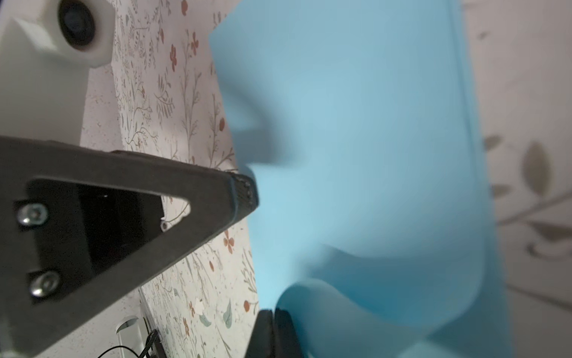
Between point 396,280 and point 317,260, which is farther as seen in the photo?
point 317,260

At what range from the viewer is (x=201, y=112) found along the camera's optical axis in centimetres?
15.9

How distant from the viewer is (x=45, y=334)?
0.240 ft

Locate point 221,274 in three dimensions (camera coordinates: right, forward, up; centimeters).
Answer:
(-4.3, 16.7, -6.0)

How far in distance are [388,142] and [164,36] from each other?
0.207 metres

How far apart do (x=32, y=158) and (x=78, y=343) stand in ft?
2.377

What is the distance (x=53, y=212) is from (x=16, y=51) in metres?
0.061

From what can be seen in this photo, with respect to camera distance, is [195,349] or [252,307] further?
[195,349]

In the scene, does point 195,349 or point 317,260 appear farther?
point 195,349

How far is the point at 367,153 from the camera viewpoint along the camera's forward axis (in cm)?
6.9

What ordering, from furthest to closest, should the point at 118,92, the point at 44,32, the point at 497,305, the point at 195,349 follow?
1. the point at 118,92
2. the point at 195,349
3. the point at 44,32
4. the point at 497,305

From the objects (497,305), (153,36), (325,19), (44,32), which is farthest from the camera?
(153,36)

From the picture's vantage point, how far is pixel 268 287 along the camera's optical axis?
0.122 m

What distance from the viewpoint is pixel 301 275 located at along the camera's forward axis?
0.101m

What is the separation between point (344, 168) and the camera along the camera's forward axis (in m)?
0.076

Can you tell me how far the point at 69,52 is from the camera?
10.5 cm

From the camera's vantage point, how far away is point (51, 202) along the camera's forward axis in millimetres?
81

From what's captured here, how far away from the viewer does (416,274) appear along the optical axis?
0.211 ft

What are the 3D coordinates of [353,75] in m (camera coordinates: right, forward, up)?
(0.018, 0.068, 0.026)

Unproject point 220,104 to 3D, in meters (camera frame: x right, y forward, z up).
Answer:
(-0.036, 0.136, 0.038)

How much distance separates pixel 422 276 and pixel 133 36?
1.178 ft

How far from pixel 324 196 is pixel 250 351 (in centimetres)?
4.9

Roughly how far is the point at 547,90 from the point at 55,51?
0.153 meters
